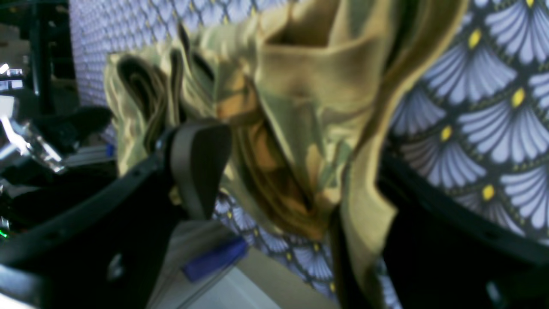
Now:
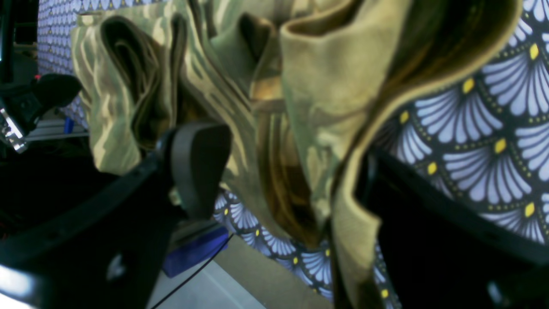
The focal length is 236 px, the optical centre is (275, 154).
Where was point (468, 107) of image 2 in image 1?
[410, 103]
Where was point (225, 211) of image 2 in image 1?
[229, 214]
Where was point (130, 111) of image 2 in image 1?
[144, 131]
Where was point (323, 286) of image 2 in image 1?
[315, 281]
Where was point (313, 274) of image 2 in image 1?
[305, 269]
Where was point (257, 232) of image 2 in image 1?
[256, 233]
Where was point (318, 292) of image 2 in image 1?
[311, 286]
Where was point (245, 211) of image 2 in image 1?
[245, 213]
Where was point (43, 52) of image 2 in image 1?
[83, 87]
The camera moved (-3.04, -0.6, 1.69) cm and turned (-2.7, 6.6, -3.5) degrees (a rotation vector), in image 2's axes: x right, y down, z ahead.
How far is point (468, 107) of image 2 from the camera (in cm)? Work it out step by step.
Match in image 1: (410, 103)
Lens distortion: small
With the camera's turn undone = (410, 103) rotated by (2.7, -6.6, 3.5) degrees = (380, 102)
Disparity in x = 380 - 468 = -88 px
Pixels from centre = 380 - 275 = 105 px
Depth = (focal length * move right - pixels from centre * move ahead) / disparity = (236 * (-3.04) - 105 * 1.69) / (-88) = (-717.44 - 177.45) / (-88) = -894.89 / (-88) = 10.2 cm
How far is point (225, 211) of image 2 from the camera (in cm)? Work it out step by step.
Match in image 1: (229, 214)
Lens distortion: small
With the camera's turn undone = (229, 214) rotated by (2.7, -6.6, 3.5) degrees = (197, 200)
Disparity in x = 197 - 225 = -28 px
Pixels from centre = 197 - 275 = -78 px
Depth = (focal length * move right - pixels from centre * move ahead) / disparity = (236 * (-3.04) - (-78) * 1.69) / (-28) = (-717.44 - (-131.82)) / (-28) = -585.62 / (-28) = 20.9 cm
